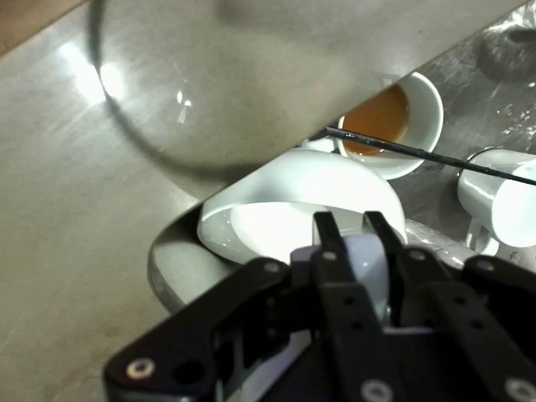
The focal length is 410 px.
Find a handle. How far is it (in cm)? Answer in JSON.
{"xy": [479, 240], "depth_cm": 41.1}
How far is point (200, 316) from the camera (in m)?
0.100
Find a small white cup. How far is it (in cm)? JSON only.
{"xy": [519, 213], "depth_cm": 38.2}
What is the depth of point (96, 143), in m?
0.175
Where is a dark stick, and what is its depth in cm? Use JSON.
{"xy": [343, 134], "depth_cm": 30.7}
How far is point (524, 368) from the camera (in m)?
0.075
